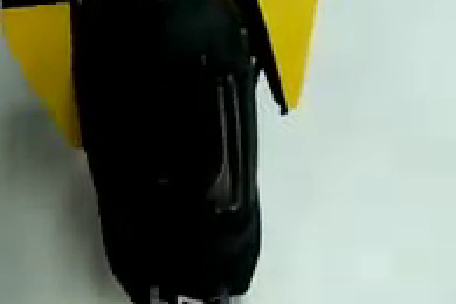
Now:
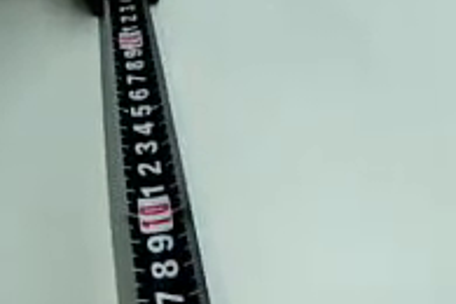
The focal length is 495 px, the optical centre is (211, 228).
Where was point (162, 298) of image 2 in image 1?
moved
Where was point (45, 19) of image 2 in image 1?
[48, 276]
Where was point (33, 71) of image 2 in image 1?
out of view
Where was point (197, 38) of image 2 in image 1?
out of view
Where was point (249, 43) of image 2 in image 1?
out of view
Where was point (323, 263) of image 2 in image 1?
out of view
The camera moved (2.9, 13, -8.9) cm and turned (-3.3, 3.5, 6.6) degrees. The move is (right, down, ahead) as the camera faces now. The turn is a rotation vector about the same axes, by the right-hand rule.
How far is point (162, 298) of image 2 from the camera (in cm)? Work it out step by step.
In image 1: it moved, so can't triangulate
Depth by eye: about 14.2 cm
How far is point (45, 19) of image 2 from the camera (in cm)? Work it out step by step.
In image 1: (48, 276)
Lens distortion: too large to triangulate
Depth by eye: about 24.7 cm
